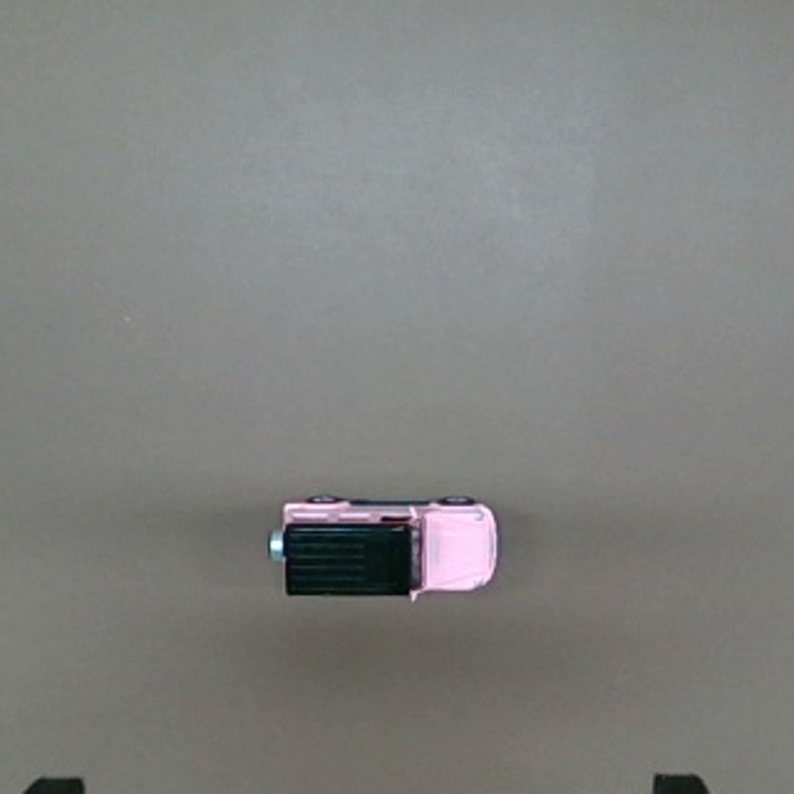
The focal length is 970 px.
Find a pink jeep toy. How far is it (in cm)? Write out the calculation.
Pixel: (343, 547)
Edges: (269, 547), (495, 547)
Size in pixels = 495 − 269 = 226 px
Real size ≈ 13.0 cm
Distance = focal length × real size ÷ size in pixels = 970 × 13.0 ÷ 226 = 55.8 cm
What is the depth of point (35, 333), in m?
0.58
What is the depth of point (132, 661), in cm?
60.4
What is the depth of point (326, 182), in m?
0.57
